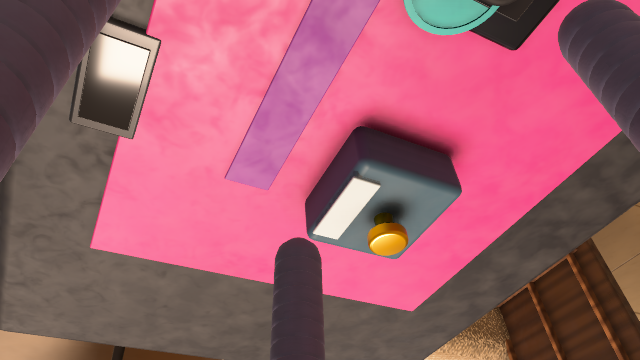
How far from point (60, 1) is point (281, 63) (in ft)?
1.176

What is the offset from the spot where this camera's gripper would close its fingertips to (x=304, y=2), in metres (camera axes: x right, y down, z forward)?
(-0.017, -0.116, 0.246)

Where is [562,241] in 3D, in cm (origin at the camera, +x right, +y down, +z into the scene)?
(32.9, 8.3, 66.0)

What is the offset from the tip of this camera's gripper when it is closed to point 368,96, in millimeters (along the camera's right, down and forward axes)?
(41, -53, 316)

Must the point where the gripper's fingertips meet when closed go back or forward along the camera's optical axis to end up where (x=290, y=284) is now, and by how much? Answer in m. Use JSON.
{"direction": "forward", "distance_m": 0.021}

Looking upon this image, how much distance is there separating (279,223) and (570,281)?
132.4cm

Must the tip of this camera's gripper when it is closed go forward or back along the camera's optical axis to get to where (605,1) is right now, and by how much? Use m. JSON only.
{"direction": "back", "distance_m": 0.025}

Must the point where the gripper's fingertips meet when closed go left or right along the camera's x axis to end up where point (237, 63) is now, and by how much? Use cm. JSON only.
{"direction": "left", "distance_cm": 7.6}

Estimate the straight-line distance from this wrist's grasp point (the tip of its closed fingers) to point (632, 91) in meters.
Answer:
0.072

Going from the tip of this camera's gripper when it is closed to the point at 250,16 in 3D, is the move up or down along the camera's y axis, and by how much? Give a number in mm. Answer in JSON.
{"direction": "up", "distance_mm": 106}

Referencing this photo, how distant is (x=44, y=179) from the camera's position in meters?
0.509

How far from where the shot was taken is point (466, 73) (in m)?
0.444

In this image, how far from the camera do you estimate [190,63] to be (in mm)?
416

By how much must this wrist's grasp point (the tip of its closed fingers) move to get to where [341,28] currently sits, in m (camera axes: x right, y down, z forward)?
(0.013, -0.100, 0.261)

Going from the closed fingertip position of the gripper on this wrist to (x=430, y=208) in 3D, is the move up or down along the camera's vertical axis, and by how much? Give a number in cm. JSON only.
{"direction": "down", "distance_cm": 5.3}

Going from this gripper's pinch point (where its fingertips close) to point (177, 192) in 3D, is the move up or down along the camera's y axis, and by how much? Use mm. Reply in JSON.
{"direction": "down", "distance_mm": 38}

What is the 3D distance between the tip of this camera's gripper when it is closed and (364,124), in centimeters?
34.3

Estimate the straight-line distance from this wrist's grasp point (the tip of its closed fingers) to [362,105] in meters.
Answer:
0.328

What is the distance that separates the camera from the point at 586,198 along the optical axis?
0.598 meters

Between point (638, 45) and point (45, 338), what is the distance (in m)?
2.598
